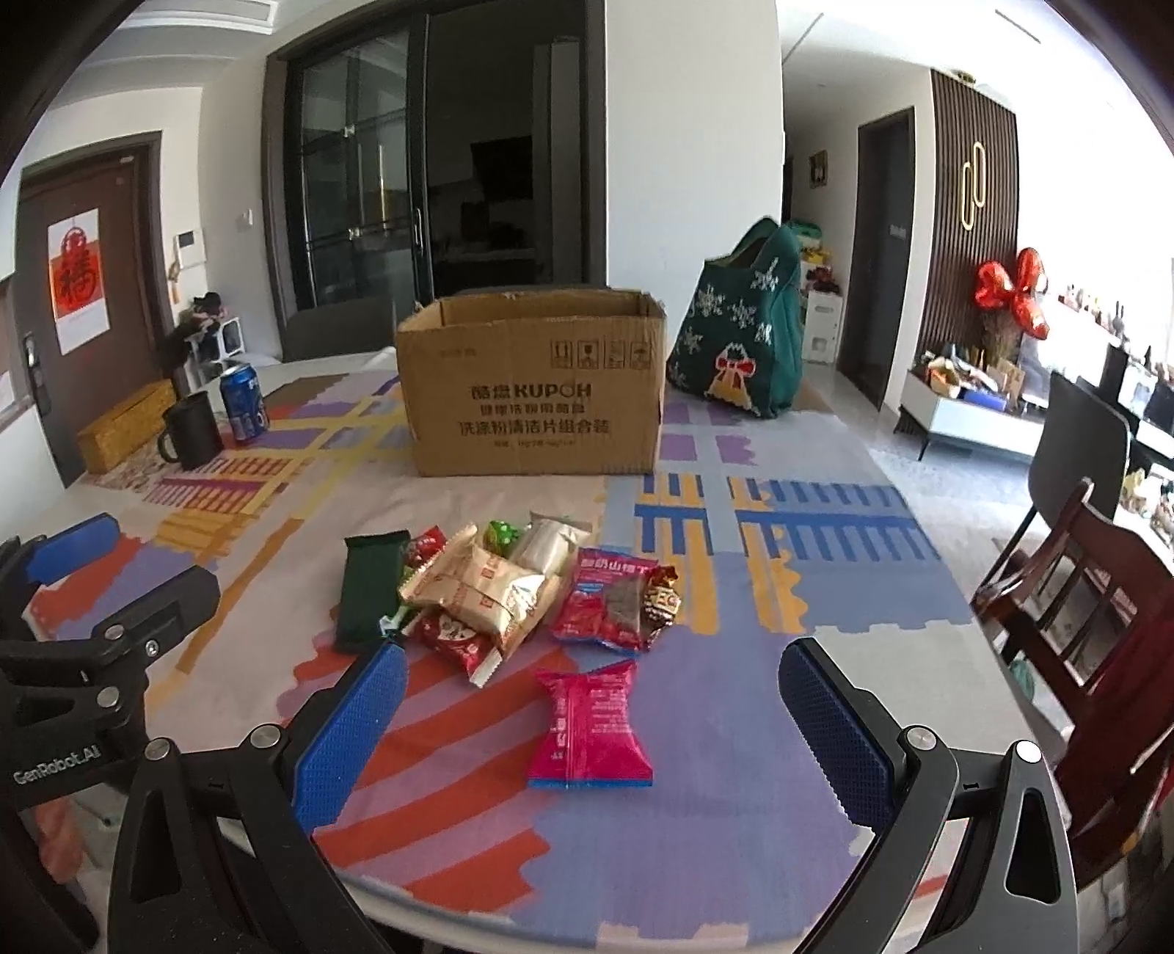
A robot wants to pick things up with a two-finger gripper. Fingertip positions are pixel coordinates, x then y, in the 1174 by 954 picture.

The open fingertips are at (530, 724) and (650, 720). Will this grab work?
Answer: Yes

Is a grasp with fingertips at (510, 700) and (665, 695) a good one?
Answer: Yes

